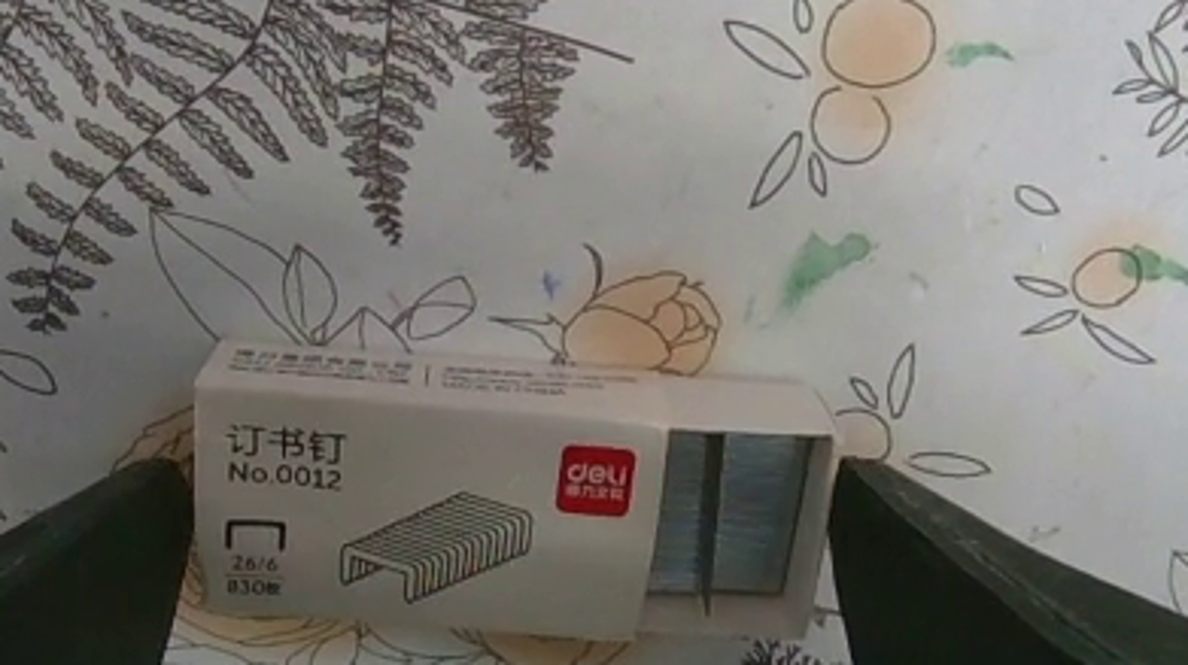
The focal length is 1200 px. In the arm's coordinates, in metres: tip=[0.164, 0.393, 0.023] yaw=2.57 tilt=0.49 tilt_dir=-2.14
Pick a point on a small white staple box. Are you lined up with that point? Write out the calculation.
Small white staple box: at (372, 484)
Spot straight below the gripper: (506, 491)
Error right in the image ≈ -0.015 m
Error up in the image ≈ 0.006 m
Image right, in the arm's axes = (cos(yaw), sin(yaw)) = (cos(2.57), sin(2.57)) = (-0.841, 0.541)
Image up, in the arm's axes = (-sin(yaw), cos(yaw)) = (-0.541, -0.841)
Move = error right × image right + error up × image up = -0.015 × (-0.841, 0.541) + 0.006 × (-0.541, -0.841) = (0.009, -0.013) m
Target = tip + move = (0.164, 0.393) + (0.009, -0.013) = (0.173, 0.380) m
Distance to move = √(0.009² + (-0.013)²) = 0.016 m
Lined up (within 0.02 m)? 0.016 < 0.02, so yes
